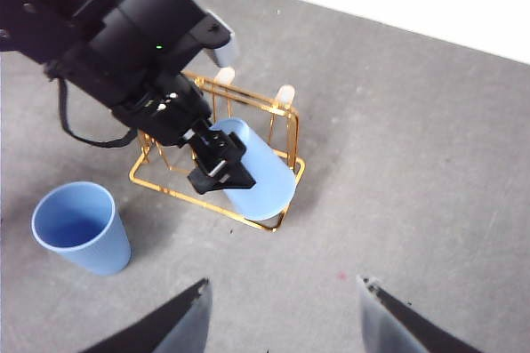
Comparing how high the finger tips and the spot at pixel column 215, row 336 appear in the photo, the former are higher.
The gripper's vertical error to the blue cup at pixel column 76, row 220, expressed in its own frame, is 0.110 m down.
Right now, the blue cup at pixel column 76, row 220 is 0.425 m from the gripper tips.
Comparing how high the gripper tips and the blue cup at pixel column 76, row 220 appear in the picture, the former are lower.
